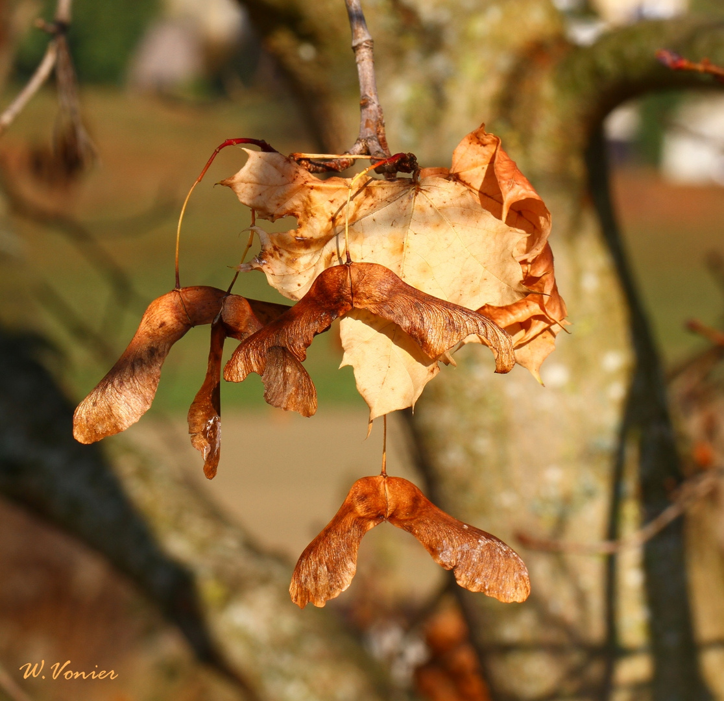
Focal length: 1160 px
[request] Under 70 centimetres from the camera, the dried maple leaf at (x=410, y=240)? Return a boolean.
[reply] true
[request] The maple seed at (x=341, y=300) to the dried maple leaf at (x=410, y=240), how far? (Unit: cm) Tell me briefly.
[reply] Estimated: 3.1 centimetres.
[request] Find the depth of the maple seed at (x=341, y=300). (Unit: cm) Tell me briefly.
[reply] Somewhere near 31.3 centimetres.
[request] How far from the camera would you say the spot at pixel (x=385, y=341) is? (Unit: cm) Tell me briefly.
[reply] That's 32.2 centimetres.
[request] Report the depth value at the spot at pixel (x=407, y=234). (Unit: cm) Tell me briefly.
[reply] 33.0 centimetres from the camera.
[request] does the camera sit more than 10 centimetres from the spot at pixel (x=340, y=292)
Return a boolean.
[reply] true
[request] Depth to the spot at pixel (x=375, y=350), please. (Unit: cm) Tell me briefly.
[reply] Estimated at 32.1 centimetres.
